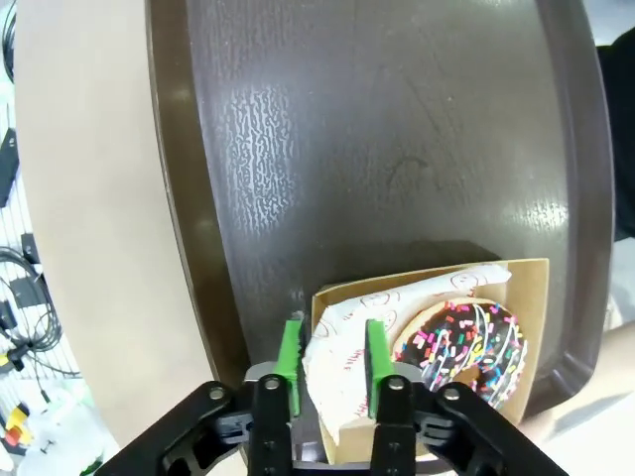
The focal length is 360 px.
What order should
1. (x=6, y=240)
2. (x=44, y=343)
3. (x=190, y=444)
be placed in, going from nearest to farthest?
(x=190, y=444) < (x=6, y=240) < (x=44, y=343)

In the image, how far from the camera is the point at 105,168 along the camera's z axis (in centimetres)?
39.0

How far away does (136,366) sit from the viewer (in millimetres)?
448

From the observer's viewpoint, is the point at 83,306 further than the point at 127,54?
Yes

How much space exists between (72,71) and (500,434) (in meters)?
0.544

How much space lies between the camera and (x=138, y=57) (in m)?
0.363

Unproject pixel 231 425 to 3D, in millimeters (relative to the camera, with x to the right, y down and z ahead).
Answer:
(-25, 52, 94)

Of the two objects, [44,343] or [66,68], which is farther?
[44,343]

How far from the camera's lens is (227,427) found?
93 mm

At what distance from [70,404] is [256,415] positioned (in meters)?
0.754

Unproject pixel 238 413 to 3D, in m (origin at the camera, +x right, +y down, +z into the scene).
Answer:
(-0.023, 0.048, 0.095)

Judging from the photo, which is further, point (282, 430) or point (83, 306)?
point (83, 306)

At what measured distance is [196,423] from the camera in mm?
85

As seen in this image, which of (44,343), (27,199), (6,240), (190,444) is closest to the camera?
(190,444)

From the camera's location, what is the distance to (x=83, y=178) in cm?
39.0

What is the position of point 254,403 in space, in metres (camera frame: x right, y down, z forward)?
(-0.018, 0.045, 0.095)

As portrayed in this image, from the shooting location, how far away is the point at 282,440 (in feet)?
0.264

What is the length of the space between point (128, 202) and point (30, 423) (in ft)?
1.930

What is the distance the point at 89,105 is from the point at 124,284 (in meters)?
0.238

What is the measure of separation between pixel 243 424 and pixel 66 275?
456mm

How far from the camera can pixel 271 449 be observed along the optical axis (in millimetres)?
77

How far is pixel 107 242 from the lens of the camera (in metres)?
0.409

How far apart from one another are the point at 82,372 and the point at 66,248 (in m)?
0.196
